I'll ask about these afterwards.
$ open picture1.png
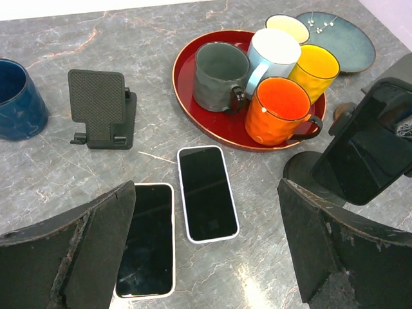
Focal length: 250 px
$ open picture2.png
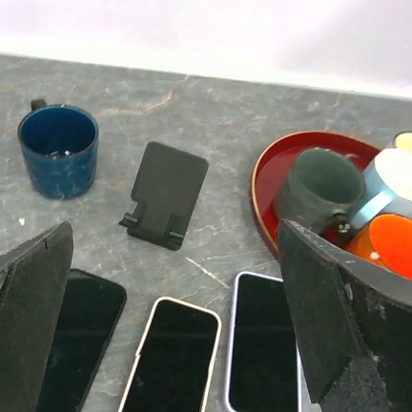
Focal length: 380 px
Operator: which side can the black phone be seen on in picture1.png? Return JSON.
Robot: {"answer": "right"}
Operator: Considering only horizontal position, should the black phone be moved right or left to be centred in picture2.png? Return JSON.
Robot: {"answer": "right"}
